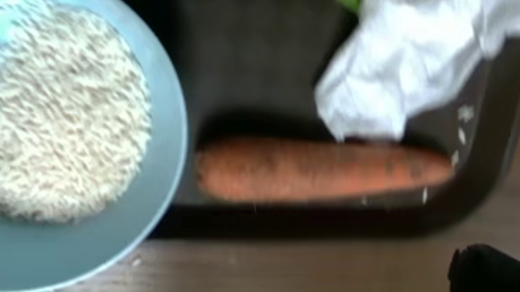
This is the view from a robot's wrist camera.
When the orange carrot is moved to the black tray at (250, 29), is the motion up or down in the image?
up
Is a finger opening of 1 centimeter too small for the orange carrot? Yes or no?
Yes
